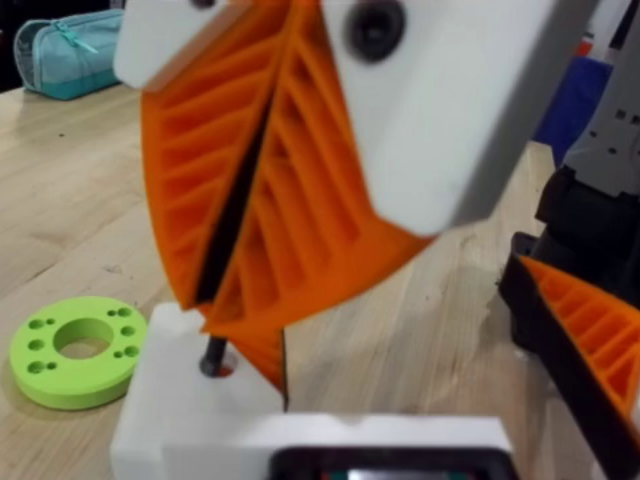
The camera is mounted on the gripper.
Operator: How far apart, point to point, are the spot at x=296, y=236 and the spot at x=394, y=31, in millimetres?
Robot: approx. 48 millimetres
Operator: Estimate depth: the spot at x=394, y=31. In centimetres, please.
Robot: approx. 9.0 centimetres
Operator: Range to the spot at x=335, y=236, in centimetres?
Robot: approx. 10.8 centimetres
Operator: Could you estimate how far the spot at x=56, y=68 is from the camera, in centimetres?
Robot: approx. 62.7 centimetres
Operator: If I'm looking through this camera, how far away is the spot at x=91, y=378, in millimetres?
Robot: approx. 275 millimetres
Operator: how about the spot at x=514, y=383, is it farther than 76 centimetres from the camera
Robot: no
